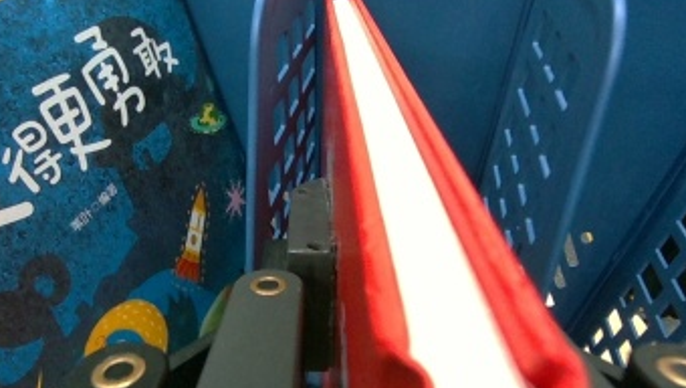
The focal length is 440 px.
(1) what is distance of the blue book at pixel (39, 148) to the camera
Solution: Approximately 12.2 centimeters.
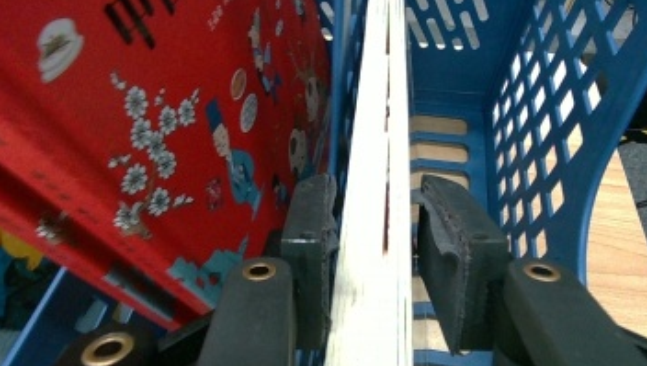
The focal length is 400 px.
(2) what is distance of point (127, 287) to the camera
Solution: Approximately 11.4 centimeters.
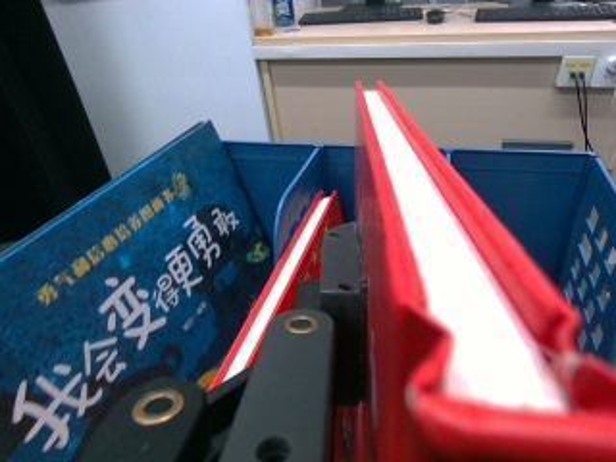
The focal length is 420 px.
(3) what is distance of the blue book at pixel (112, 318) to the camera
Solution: Approximately 21.1 centimeters.
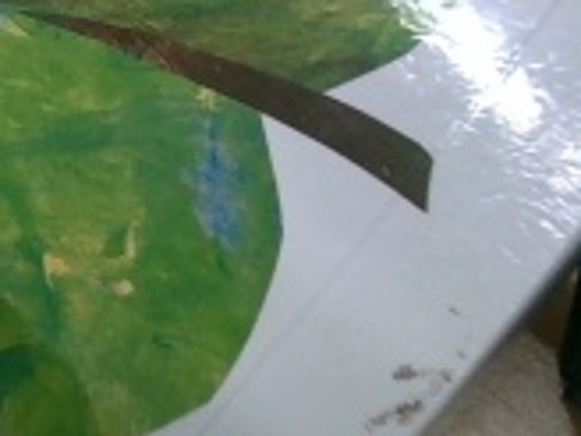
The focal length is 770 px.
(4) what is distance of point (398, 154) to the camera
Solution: Approximately 8.0 centimeters.
